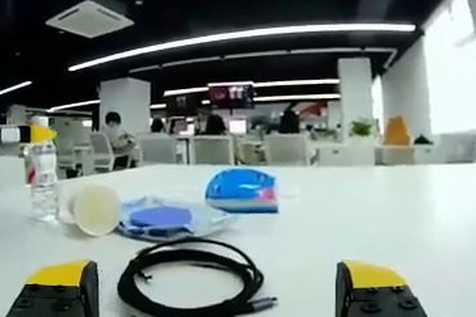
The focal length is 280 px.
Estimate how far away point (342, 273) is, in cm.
9.3
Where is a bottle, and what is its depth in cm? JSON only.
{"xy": [42, 180], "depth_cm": 37.9}
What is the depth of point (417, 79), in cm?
314.2
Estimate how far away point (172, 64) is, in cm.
514.9
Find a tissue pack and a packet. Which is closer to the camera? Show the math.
Tissue pack: at (241, 190), depth: about 51.5 cm
Packet: at (160, 216), depth: about 40.5 cm
Depths: 40.5 < 51.5
Closer: packet
